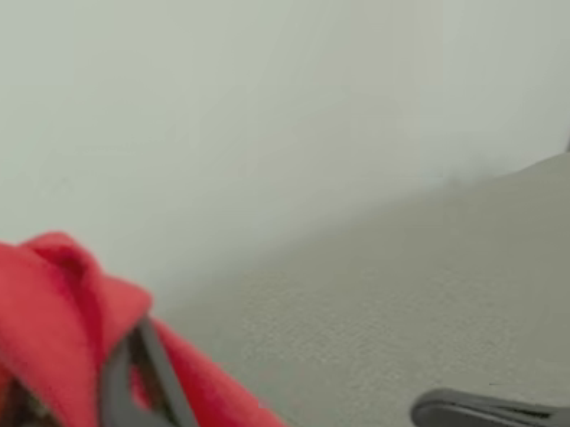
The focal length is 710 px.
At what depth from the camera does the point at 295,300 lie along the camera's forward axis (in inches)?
25.84

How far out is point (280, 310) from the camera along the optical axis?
25.51 inches

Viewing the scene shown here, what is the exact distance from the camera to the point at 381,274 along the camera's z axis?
676 mm

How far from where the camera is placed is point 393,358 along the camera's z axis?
0.604 meters

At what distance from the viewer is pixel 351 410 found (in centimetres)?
55.3
